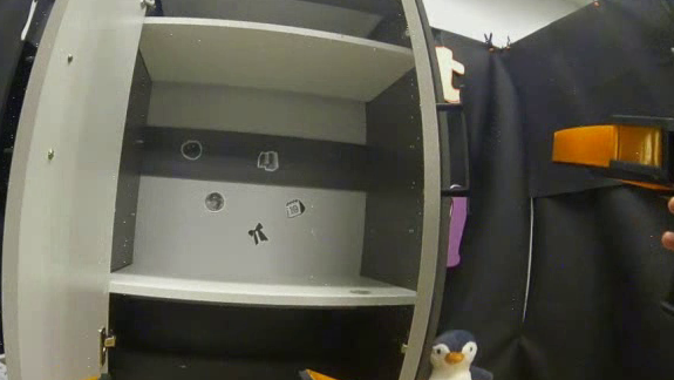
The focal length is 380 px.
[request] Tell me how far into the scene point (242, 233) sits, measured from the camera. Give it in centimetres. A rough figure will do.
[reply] I'd estimate 72 centimetres.
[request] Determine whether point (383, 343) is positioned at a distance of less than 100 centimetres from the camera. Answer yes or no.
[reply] Yes.
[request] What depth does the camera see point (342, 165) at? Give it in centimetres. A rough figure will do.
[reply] Close to 81 centimetres.
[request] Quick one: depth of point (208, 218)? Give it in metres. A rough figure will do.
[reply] Its depth is about 0.70 metres.
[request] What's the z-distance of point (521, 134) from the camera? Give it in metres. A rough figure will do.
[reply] Maybe 1.30 metres.
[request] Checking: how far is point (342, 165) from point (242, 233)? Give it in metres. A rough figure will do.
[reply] Looks like 0.27 metres.
